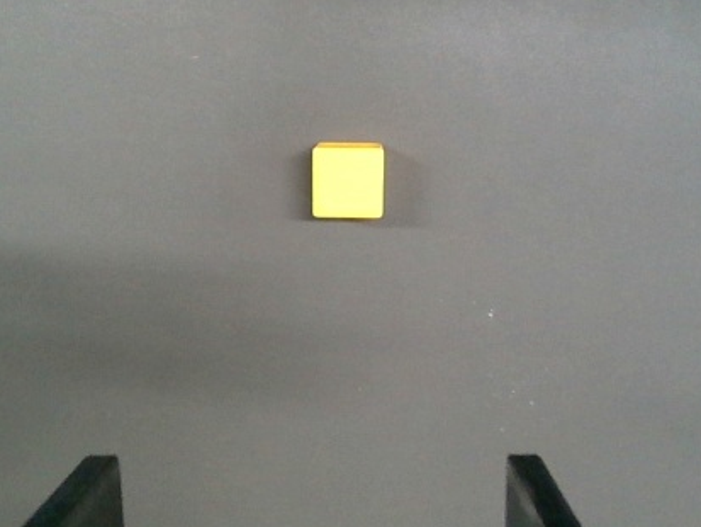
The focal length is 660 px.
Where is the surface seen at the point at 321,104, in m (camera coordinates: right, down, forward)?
(-0.023, -0.123, 0.504)

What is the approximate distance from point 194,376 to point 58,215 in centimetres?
17.4

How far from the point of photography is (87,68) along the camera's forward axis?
0.499 m

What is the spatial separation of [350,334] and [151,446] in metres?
0.203

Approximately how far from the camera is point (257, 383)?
56.2cm

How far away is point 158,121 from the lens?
1.667 ft

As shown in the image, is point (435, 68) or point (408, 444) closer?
point (435, 68)

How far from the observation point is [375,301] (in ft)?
1.782

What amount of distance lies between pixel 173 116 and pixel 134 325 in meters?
0.177

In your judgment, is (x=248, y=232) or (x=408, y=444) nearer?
(x=248, y=232)

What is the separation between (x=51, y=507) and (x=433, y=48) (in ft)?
1.443

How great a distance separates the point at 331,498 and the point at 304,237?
0.238m

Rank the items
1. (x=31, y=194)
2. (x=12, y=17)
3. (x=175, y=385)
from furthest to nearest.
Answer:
(x=175, y=385) → (x=31, y=194) → (x=12, y=17)

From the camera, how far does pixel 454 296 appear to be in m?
0.541

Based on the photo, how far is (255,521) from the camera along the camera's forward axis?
59.5cm

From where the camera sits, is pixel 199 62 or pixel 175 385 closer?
pixel 199 62

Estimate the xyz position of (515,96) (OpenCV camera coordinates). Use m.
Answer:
(0.126, -0.129, 0.502)

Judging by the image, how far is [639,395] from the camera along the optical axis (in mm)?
562

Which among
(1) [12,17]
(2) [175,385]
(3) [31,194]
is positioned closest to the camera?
(1) [12,17]

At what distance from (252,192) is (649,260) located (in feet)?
1.067

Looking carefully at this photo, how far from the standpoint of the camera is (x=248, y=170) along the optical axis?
1.697 ft

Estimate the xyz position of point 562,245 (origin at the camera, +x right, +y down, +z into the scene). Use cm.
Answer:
(17.0, -1.5, 53.0)

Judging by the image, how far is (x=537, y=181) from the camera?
51.8 centimetres
